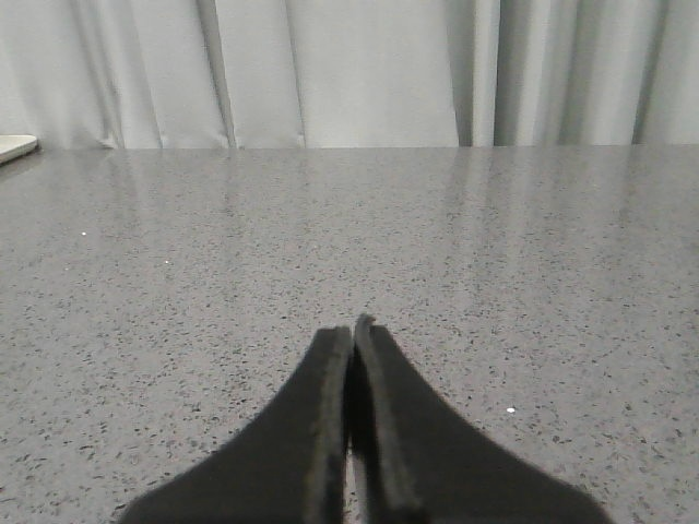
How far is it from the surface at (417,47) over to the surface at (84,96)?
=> 41.1 cm
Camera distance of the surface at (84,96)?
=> 66.6 cm
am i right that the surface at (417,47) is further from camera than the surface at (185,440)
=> yes
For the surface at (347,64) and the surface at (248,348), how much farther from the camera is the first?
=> 37.7 cm
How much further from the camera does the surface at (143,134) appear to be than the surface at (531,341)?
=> 40.9 cm
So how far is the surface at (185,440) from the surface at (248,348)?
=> 6.5 cm
